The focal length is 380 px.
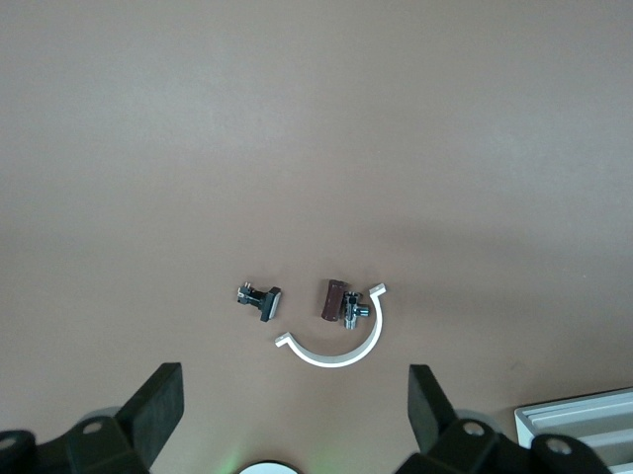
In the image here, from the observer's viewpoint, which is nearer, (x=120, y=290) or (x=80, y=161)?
(x=80, y=161)

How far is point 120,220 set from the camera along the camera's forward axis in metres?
0.606

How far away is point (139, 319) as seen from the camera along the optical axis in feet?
2.090

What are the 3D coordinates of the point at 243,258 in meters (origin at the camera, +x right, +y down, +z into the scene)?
(-0.121, 0.027, 0.615)

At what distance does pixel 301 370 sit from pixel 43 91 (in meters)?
0.593

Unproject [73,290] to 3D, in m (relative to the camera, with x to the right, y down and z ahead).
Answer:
(-0.407, 0.082, 0.629)

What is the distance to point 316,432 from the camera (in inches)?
26.52

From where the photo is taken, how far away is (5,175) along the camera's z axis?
0.594 metres

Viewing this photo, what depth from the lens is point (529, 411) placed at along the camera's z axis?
25.43 inches

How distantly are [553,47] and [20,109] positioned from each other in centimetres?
79.5

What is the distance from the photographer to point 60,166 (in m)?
0.590

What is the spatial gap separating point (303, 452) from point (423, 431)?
0.640 meters

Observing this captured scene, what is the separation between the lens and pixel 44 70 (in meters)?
0.564

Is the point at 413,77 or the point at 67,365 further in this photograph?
the point at 67,365

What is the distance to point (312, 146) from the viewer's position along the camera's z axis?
1.906 ft

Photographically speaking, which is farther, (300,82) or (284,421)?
(284,421)

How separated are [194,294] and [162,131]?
26.1 centimetres
